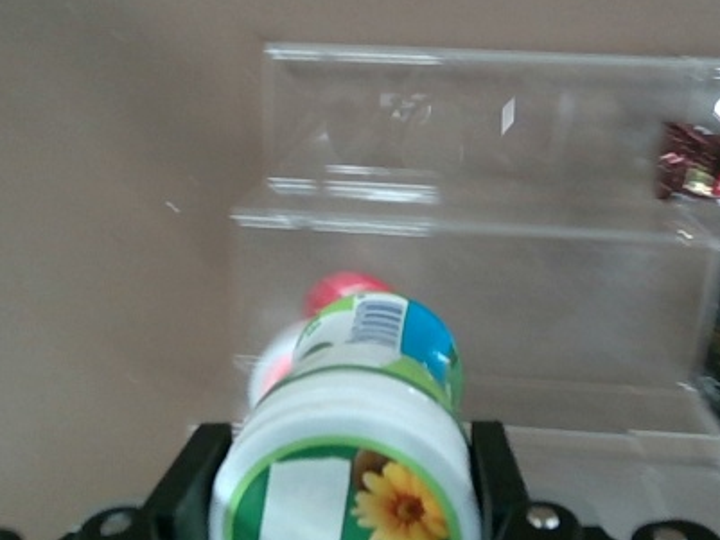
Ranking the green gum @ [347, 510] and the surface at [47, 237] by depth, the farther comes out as the surface at [47, 237].
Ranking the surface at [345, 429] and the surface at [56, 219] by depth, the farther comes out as the surface at [56, 219].
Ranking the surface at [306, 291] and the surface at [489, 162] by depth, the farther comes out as the surface at [489, 162].
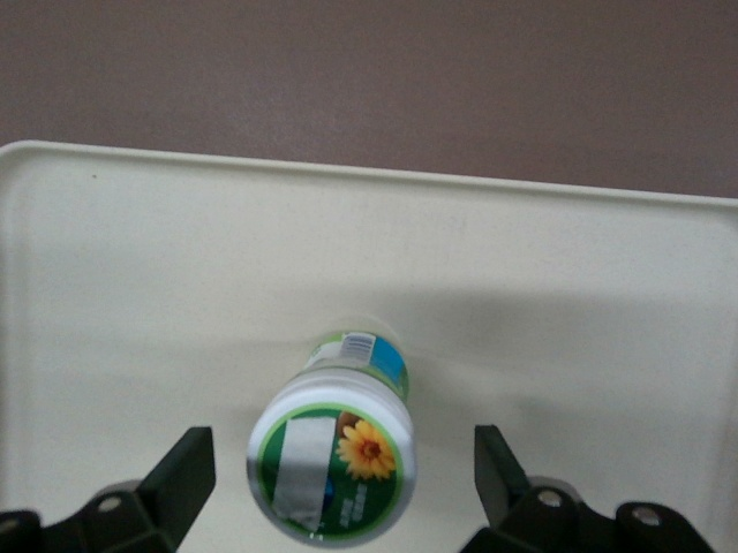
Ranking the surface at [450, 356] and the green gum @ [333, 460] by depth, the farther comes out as the surface at [450, 356].
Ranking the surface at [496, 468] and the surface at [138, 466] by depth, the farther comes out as the surface at [138, 466].
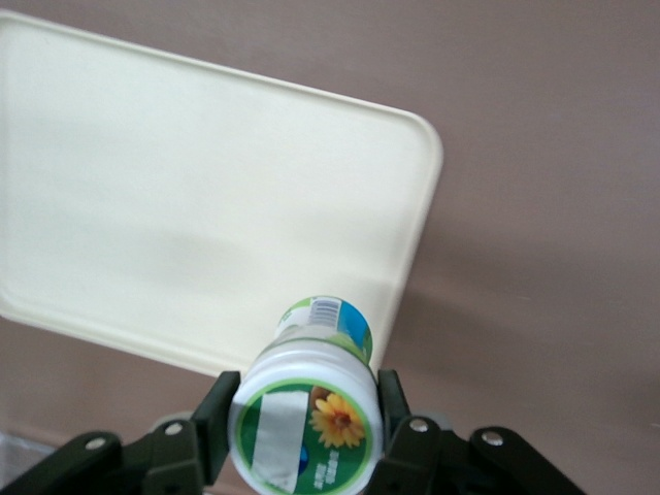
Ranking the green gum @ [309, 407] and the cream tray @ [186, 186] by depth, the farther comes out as the cream tray.
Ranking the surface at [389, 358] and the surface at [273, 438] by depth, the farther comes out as the surface at [389, 358].
